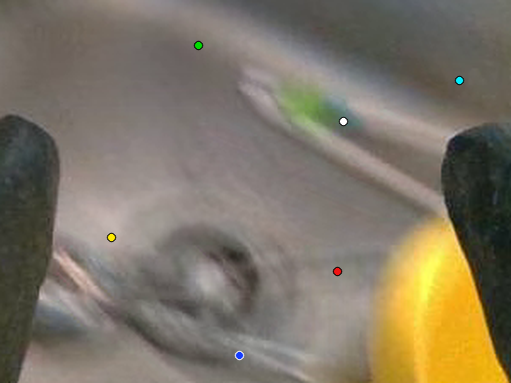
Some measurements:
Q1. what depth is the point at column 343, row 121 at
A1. about 14.2 inches

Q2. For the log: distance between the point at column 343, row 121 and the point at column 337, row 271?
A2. about 3.2 inches

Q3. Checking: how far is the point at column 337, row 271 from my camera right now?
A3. about 12.7 inches

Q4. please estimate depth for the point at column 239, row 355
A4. about 11.8 inches

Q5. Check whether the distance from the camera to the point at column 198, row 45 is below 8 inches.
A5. no

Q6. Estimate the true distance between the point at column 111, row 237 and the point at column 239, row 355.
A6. about 3.0 inches

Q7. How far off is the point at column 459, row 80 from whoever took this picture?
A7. about 13.8 inches

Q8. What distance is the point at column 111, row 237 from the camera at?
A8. about 12.2 inches

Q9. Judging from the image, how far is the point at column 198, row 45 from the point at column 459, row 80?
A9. about 5.4 inches

